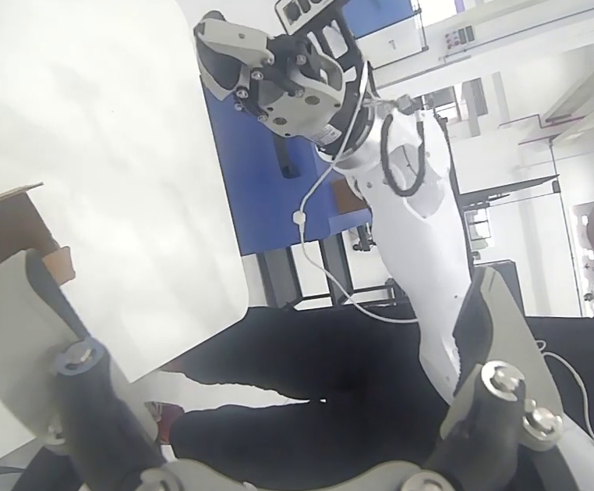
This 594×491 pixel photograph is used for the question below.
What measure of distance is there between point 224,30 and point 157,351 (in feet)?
1.251

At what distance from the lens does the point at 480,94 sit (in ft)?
20.689

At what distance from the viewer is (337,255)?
6.848 ft

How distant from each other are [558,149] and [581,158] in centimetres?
37.5

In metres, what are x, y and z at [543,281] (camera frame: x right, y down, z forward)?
(3.621, 0.526, 5.409)

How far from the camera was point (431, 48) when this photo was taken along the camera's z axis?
5.588 metres

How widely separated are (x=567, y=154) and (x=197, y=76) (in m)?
7.278

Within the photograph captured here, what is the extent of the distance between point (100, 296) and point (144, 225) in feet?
0.394

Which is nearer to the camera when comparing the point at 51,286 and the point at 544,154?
the point at 51,286

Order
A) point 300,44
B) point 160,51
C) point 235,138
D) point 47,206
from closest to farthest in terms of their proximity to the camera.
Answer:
point 300,44
point 47,206
point 160,51
point 235,138

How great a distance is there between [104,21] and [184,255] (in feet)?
1.121

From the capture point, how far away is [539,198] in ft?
17.738

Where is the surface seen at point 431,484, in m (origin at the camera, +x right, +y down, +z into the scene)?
(0.022, 0.040, 0.060)

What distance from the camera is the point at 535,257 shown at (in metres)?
5.447

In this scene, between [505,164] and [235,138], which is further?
[505,164]

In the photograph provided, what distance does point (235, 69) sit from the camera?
314mm

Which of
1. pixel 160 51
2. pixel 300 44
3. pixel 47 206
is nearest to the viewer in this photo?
pixel 300 44

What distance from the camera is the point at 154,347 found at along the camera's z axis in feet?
1.559

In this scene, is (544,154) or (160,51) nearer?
(160,51)

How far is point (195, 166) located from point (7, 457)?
1.512 feet

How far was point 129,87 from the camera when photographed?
1.722ft

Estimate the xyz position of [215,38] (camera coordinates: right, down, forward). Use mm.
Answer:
(-61, -154, 277)

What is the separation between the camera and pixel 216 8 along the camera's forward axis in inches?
89.44
